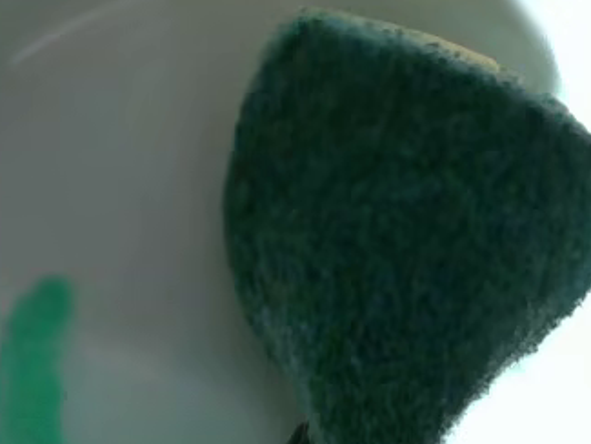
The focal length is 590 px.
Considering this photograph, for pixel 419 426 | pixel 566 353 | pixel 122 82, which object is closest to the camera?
pixel 419 426

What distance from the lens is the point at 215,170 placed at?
99 millimetres

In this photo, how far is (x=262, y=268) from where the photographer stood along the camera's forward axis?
0.284ft

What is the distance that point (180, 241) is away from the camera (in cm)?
10.1

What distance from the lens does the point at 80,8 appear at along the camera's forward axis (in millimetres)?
91

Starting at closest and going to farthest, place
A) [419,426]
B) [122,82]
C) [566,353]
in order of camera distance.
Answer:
[419,426], [122,82], [566,353]

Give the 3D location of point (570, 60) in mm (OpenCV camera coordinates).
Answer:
(52, -30, 107)

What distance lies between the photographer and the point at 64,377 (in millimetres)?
102

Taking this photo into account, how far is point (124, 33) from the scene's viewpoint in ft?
0.306

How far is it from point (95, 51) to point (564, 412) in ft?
0.390

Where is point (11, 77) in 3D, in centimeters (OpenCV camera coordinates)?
(-4.1, -2.1, 9.2)

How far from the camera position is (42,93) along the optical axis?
94 millimetres

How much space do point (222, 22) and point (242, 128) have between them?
0.054ft

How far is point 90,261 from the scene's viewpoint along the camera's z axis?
0.100 m

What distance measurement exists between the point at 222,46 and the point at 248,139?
0.016 m

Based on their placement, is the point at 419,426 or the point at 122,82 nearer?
the point at 419,426

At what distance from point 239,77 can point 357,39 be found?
0.070ft

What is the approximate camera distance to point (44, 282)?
0.324 ft

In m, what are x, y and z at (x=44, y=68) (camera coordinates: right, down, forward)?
(-0.037, -0.023, 0.093)

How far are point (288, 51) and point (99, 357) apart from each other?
0.194 feet

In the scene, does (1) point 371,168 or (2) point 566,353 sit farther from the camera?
(2) point 566,353

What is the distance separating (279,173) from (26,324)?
49mm
